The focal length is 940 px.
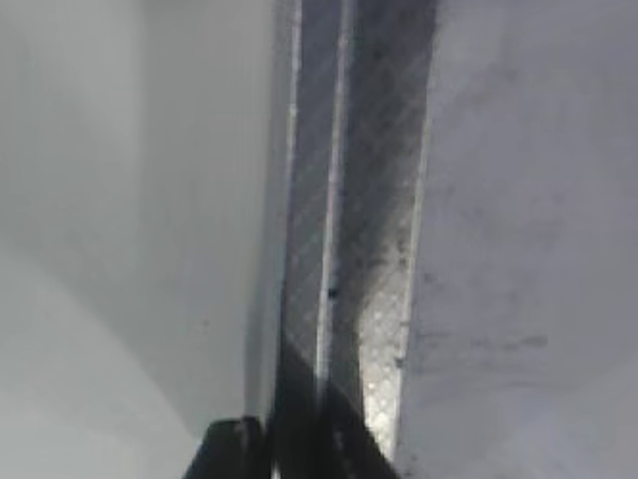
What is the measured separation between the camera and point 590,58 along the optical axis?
0.108 metres

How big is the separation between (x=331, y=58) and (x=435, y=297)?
0.106 ft

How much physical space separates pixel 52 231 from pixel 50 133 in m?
0.012

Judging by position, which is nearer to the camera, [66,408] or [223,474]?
[223,474]

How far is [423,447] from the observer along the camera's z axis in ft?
0.409

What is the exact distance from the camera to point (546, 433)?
0.414 feet

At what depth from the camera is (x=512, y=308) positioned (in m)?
0.118

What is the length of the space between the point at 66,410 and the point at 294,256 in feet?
0.123

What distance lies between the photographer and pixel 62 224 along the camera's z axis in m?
0.113

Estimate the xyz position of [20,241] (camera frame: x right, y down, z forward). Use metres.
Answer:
(-0.036, 0.000, 0.113)

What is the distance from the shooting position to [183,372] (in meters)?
0.123

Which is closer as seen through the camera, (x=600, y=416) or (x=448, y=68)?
(x=448, y=68)

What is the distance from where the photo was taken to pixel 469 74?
0.107 m

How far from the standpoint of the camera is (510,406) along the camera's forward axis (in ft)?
0.406

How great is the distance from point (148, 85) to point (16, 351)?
1.52 inches

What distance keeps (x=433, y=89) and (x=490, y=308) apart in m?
0.029

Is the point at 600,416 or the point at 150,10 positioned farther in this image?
the point at 600,416

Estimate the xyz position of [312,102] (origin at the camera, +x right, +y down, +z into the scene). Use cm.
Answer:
(-0.1, -1.5, 10.6)

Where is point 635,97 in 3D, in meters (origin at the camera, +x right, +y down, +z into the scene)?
(0.036, -0.016, 0.110)

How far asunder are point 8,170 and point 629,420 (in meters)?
0.085

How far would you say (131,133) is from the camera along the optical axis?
0.110m
